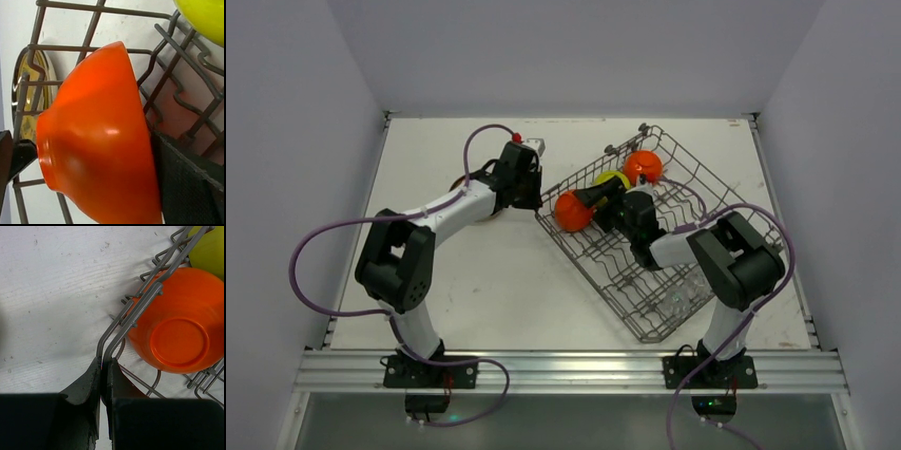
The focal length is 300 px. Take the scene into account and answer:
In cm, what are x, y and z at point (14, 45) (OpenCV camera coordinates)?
(-18.8, -13.0, 55.8)

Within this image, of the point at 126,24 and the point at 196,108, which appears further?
the point at 126,24

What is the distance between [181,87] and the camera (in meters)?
0.199

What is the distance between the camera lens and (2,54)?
0.665 metres

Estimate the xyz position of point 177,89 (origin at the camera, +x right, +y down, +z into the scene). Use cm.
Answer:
(4.2, -1.5, 20.0)

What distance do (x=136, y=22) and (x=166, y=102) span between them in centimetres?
7.2

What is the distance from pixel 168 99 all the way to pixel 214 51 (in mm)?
47

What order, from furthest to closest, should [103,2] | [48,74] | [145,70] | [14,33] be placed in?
[14,33] > [48,74] > [145,70] > [103,2]

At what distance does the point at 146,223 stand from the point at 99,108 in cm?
5.4

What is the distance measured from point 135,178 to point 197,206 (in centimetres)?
3.6

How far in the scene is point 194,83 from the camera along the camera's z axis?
7.50 inches

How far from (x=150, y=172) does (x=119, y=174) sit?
0.013 m

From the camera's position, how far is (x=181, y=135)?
0.198 meters

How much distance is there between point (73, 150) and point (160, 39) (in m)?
0.118

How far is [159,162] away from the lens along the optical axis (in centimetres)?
13.5

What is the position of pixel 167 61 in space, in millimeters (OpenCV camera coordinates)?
(38, -35, 209)

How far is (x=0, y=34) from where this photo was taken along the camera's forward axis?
2.199ft

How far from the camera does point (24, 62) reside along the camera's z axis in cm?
43.2

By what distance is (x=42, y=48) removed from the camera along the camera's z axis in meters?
0.175

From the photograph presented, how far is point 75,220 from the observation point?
1.174ft

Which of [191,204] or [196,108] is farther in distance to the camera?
[196,108]

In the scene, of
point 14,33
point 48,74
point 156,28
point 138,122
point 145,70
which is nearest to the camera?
point 138,122

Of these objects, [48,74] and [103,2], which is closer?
[103,2]
